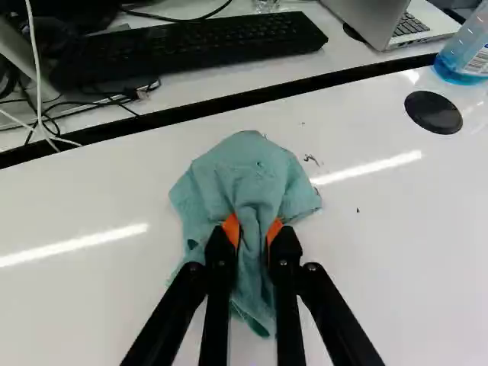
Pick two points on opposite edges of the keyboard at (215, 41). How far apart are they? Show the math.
True size ~ 43.5 cm
Opposite edges: (56, 65), (317, 27)
Size in pixels = sqrt((317 - 56)**2 + (65 - 27)**2) = 264 px
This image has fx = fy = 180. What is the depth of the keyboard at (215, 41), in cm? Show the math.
Depth = focal length * true size / size in pixels = 180 * 43.5 / 264 = 29.7 cm
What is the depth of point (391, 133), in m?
0.263
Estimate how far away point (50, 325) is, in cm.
17.1
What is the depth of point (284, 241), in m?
0.128
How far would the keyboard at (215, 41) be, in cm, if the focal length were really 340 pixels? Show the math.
Depth = focal length * true size / size in pixels = 340 * 43.5 / 264 = 56.0 cm
